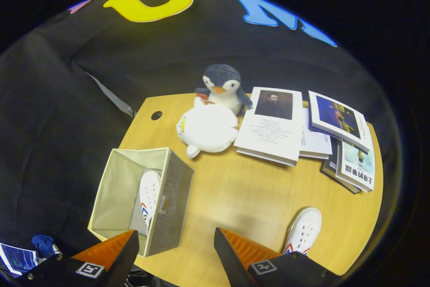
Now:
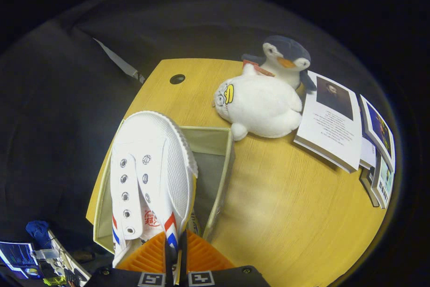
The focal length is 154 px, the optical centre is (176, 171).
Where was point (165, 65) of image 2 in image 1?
[149, 103]
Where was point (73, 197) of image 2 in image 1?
[78, 217]
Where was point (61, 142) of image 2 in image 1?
[68, 168]
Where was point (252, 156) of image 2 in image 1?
[208, 168]
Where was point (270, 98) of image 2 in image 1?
[207, 123]
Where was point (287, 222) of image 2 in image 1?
[243, 217]
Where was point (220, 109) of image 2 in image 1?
[180, 136]
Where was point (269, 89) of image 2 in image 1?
[207, 115]
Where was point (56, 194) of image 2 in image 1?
[63, 213]
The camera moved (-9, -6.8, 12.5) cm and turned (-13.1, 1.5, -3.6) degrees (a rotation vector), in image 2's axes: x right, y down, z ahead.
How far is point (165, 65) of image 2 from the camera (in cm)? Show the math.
Match in image 1: (149, 103)
Lens distortion: too large to triangulate
Depth ≈ 50.3 cm
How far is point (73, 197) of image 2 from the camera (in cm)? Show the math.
Match in image 1: (78, 217)
Lens distortion: too large to triangulate
Depth ≈ 83.7 cm
